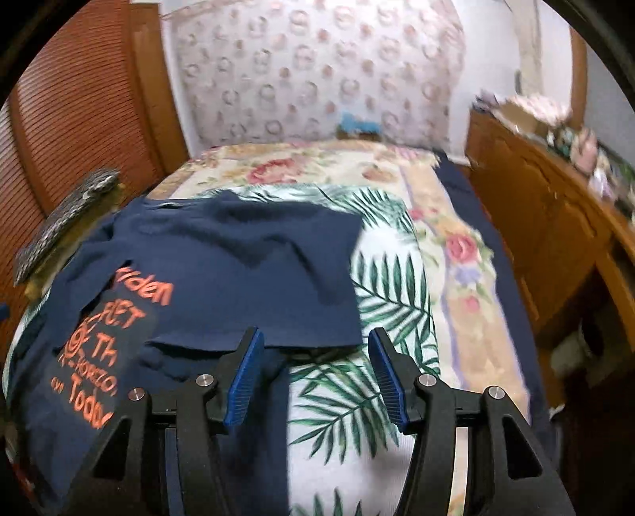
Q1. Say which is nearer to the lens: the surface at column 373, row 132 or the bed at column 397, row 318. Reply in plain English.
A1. The bed at column 397, row 318 is the nearer one.

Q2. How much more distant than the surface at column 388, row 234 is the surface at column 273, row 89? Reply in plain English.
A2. Around 124.1 cm, I think.

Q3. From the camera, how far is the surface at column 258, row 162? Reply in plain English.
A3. Looks like 106.2 cm.

